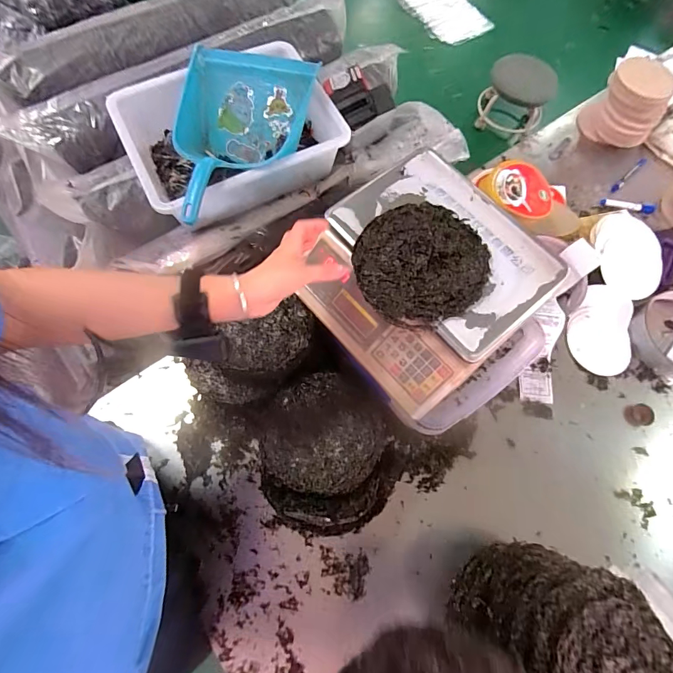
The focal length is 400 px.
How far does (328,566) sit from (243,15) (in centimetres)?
125.4

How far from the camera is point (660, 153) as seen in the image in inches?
39.33

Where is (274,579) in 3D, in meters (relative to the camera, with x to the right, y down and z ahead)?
(-0.107, 0.416, 0.678)

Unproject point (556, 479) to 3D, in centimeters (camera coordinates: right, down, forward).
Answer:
(41.7, 27.1, 75.1)

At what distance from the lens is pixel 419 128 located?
2.591ft

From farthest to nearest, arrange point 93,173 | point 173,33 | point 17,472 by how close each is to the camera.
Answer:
point 173,33 > point 93,173 > point 17,472

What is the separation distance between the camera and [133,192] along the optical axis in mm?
750

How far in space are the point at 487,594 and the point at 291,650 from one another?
0.34m

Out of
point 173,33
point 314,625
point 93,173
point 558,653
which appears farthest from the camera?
point 173,33

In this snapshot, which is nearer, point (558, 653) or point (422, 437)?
point (558, 653)

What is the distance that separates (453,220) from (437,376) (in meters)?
0.23

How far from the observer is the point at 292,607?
66.9cm

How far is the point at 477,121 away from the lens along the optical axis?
175.4cm

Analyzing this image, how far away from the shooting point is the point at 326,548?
69.9 centimetres

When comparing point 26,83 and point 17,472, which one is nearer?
point 17,472

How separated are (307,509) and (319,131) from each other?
659mm

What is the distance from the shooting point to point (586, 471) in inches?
29.69

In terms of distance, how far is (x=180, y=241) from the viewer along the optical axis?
719 millimetres

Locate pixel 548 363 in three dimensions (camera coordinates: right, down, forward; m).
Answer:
(0.436, 0.055, 0.813)

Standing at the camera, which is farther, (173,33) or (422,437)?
(173,33)

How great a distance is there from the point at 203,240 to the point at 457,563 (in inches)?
28.51

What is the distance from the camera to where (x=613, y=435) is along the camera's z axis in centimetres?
77.4

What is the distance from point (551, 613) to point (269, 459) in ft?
1.32
